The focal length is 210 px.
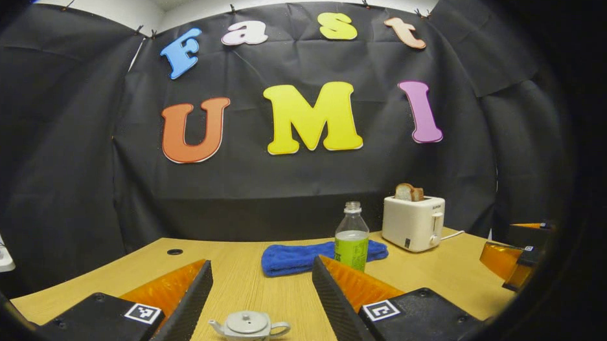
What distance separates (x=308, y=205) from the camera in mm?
692

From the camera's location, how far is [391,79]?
733 millimetres

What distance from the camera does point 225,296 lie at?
1.037 feet

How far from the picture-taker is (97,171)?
53.7cm

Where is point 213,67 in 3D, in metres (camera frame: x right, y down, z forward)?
(-0.374, -0.533, 0.754)

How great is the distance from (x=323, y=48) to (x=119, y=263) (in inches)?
46.06

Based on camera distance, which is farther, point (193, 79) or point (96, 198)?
point (193, 79)

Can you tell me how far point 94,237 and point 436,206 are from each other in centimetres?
118.9

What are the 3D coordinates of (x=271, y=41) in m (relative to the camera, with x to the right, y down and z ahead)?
(-0.110, -0.669, 0.766)

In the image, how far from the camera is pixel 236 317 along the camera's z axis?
174 millimetres

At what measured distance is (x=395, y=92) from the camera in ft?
2.37

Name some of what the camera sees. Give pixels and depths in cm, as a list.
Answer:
- pale wood-grain table (247, 275): 42.4 cm

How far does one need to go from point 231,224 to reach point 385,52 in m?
1.05

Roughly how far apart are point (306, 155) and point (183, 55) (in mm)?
836

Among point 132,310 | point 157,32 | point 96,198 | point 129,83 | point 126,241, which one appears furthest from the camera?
point 157,32

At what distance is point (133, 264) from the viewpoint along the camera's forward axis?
0.37 metres

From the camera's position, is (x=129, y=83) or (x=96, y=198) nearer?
(x=96, y=198)

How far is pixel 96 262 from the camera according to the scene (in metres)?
0.43
